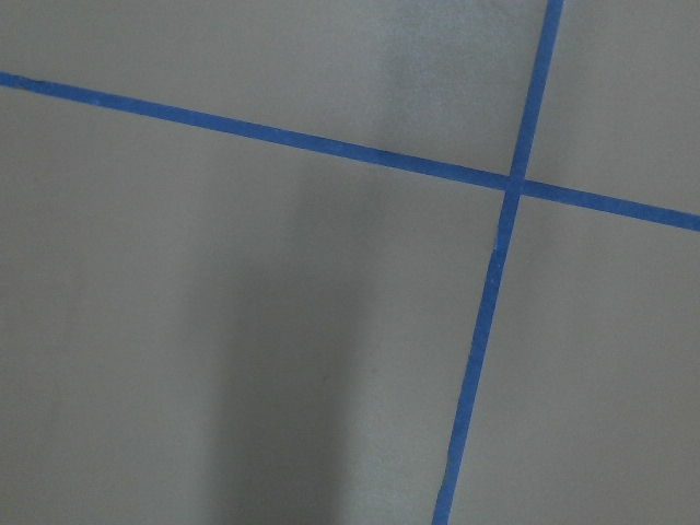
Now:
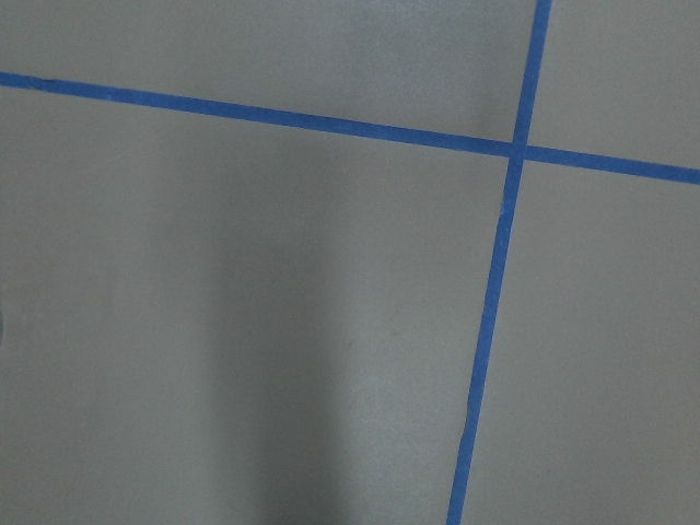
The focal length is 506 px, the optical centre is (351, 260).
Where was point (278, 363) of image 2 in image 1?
[246, 394]
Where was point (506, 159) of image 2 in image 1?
[502, 192]
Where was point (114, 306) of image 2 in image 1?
[76, 321]
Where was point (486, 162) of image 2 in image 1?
[480, 194]
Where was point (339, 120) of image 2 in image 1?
[330, 142]
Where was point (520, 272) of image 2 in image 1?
[511, 313]
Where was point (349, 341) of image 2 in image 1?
[324, 376]
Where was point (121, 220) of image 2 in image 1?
[94, 230]
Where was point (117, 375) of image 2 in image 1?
[72, 396]
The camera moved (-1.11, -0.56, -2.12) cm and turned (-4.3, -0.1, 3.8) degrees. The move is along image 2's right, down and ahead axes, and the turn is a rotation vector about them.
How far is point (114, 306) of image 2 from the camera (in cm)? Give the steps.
In image 1: (76, 321)
Lens distortion: small
Without the rotation = (76, 321) rotated by (4.3, 0.1, -3.8) degrees = (83, 301)
Disparity in x = 83 - 114 = -31 px
Pixels from centre = 83 - 351 = -268 px
Depth = (focal length · move right - pixels from centre · move ahead) / disparity = (506 · (-1.11) - (-268) · (-2.12)) / (-31) = (-561.66 - 568.16) / (-31) = -1129.82 / (-31) = 36.4 cm
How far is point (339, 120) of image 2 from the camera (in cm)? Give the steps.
In image 1: (330, 142)
Lens distortion: small
Without the rotation = (330, 142) rotated by (4.3, 0.1, -3.8) degrees = (321, 103)
Disparity in x = 321 - 339 = -18 px
Pixels from centre = 321 - 351 = -30 px
Depth = (focal length · move right - pixels from centre · move ahead) / disparity = (506 · (-1.11) - (-30) · (-2.12)) / (-18) = (-561.66 - 63.6) / (-18) = -625.26 / (-18) = 34.7 cm
